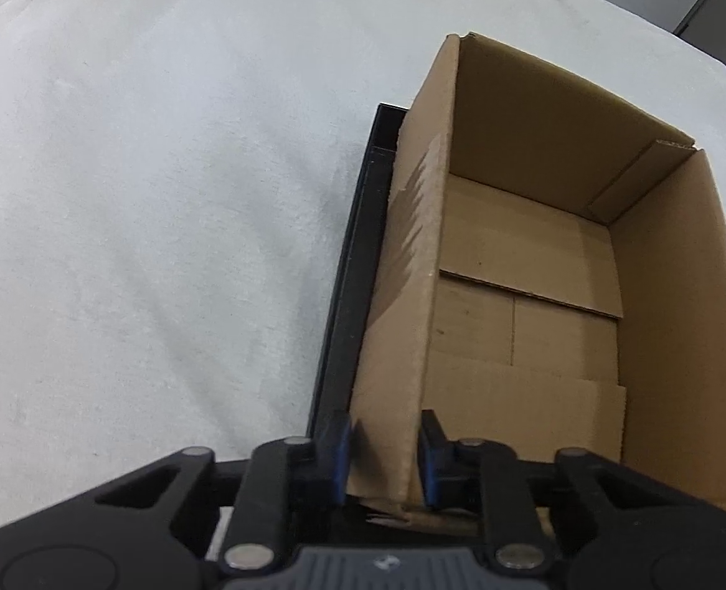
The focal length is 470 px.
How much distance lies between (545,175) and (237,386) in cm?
19.6

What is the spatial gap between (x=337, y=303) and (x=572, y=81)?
0.157 meters

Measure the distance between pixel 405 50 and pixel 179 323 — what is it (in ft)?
0.860

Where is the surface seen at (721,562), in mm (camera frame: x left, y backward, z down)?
(-53, -44, 39)

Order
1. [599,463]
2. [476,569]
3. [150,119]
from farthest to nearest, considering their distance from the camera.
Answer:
[150,119], [599,463], [476,569]

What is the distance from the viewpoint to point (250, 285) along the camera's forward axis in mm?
226

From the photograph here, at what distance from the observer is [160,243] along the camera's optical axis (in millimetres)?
227

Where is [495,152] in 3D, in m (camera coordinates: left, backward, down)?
(-0.071, -0.235, -0.077)

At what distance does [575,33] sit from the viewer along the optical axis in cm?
39.5

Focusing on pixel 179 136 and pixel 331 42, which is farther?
pixel 331 42

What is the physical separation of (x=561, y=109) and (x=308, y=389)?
182 millimetres

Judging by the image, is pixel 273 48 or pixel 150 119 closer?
pixel 150 119

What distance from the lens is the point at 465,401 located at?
0.691ft

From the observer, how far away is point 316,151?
0.268 metres

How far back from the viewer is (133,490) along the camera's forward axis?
0.077 metres

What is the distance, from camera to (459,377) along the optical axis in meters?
0.215

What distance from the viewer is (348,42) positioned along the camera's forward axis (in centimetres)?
32.1

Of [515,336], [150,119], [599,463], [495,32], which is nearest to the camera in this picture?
[599,463]

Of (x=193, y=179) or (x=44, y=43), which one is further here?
(x=44, y=43)

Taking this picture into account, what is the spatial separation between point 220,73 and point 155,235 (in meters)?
0.135

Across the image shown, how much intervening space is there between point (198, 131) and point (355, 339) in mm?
161

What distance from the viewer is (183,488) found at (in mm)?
77

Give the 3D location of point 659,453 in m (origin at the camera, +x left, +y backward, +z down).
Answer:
(-0.143, -0.182, 0.076)
